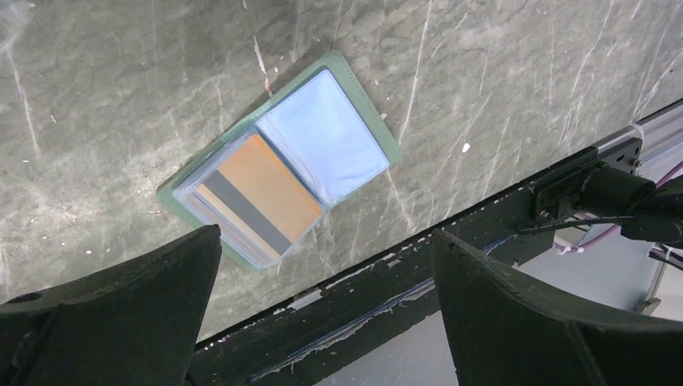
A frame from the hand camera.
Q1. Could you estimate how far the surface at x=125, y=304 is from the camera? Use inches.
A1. Roughly 3.3 inches.

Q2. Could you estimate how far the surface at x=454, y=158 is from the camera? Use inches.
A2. Roughly 14.1 inches.

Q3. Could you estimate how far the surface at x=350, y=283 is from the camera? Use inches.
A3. Roughly 14.3 inches.

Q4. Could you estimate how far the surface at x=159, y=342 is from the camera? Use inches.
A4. Roughly 3.9 inches.

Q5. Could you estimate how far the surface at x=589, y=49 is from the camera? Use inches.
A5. Roughly 15.2 inches.

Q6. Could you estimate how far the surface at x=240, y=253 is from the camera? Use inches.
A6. Roughly 11.0 inches.

